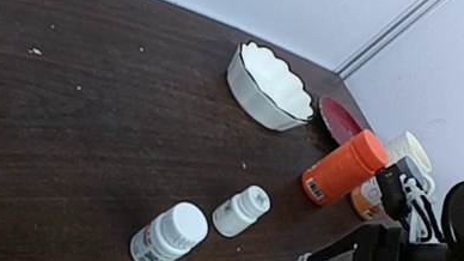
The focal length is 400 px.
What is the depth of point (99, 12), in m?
0.44
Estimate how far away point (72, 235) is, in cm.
27.3
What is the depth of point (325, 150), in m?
0.62
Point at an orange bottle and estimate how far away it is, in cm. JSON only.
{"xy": [358, 159], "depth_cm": 45.4}
